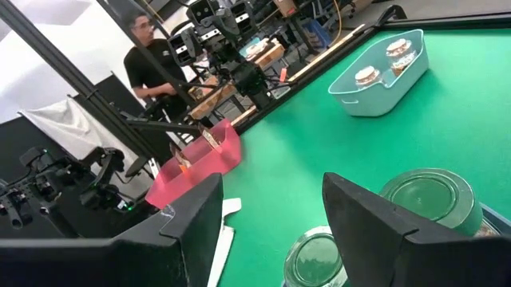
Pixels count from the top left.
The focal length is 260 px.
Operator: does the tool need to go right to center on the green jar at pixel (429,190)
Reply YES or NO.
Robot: YES
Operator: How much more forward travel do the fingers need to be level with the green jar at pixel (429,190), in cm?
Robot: 2 cm
